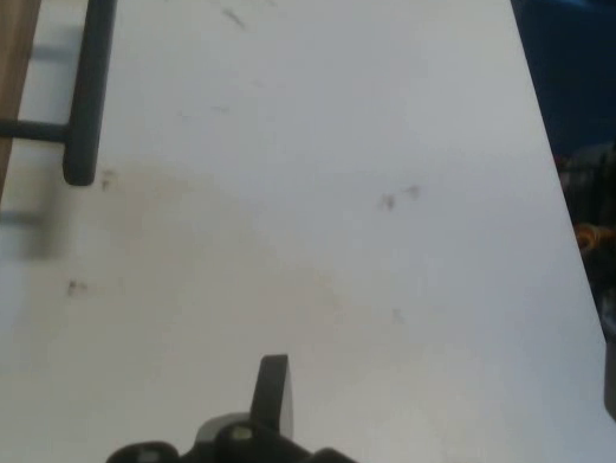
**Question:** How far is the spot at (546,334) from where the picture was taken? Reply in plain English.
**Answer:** Relative to the camera, the spot at (546,334) sits at a depth of 44.6 cm.

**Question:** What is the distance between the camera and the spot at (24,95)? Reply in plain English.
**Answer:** In this image, the depth of the spot at (24,95) is roughly 46.8 cm.

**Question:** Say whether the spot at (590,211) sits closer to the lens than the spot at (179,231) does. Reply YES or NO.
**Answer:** NO.

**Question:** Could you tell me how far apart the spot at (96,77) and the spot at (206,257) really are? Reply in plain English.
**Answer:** From the spot at (96,77) to the spot at (206,257) it is 11.9 cm.

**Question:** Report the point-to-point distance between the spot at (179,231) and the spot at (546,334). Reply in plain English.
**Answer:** The estimated distance from the spot at (546,334) to the spot at (179,231) is 23.7 cm.

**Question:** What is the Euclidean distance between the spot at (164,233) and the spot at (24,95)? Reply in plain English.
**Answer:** The distance separating the spot at (164,233) and the spot at (24,95) is roughly 13.5 cm.

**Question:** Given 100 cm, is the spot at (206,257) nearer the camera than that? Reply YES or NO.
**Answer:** YES.

